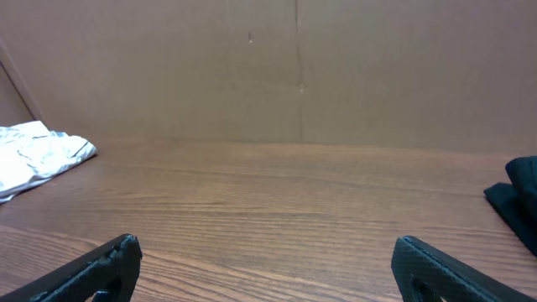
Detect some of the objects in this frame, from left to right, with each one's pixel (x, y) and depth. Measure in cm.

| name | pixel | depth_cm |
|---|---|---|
| white cloth | [31, 154] | 59.4 |
| black cloth | [516, 203] | 35.8 |

